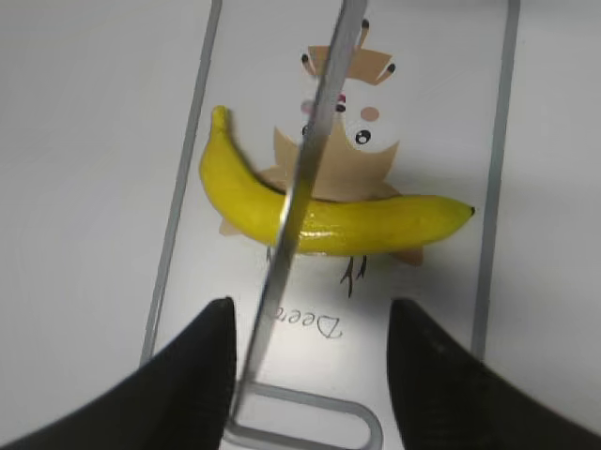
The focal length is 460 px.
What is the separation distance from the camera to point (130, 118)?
0.35m

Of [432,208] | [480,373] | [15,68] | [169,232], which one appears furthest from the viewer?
[15,68]

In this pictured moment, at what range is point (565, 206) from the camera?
0.31m

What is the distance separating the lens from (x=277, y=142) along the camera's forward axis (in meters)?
0.33

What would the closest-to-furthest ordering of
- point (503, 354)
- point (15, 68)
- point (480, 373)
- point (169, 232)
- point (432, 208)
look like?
point (480, 373) < point (432, 208) < point (503, 354) < point (169, 232) < point (15, 68)

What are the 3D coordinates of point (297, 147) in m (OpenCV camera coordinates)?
(-0.004, -0.045, 0.327)

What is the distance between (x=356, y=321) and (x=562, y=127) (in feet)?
0.62

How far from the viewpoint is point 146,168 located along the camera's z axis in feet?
1.13

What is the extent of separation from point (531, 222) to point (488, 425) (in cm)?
27.2

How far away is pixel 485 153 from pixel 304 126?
12.5 centimetres

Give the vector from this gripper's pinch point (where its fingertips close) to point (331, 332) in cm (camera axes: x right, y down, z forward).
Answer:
(1.7, 4.8, 18.7)

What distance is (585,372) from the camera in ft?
0.96

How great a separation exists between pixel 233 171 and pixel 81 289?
148 mm

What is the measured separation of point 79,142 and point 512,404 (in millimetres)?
356

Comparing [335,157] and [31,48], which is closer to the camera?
[335,157]

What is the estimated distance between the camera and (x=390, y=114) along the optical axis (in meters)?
0.32

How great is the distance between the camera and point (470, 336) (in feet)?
0.98

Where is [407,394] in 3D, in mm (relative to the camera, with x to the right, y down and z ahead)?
(23, 41, 103)

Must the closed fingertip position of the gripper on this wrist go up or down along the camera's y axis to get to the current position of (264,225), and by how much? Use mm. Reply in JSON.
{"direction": "up", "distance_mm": 23}

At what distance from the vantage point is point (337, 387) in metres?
0.30

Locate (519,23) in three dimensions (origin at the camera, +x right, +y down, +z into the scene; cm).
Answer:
(15.0, -13.0, 32.3)

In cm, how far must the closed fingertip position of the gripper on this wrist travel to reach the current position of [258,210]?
17.5

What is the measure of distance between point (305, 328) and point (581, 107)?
0.779ft

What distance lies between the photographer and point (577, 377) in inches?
11.49

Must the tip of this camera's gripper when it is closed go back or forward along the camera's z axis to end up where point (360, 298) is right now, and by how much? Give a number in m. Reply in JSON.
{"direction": "forward", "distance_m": 0.188}

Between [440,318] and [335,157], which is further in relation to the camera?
[335,157]
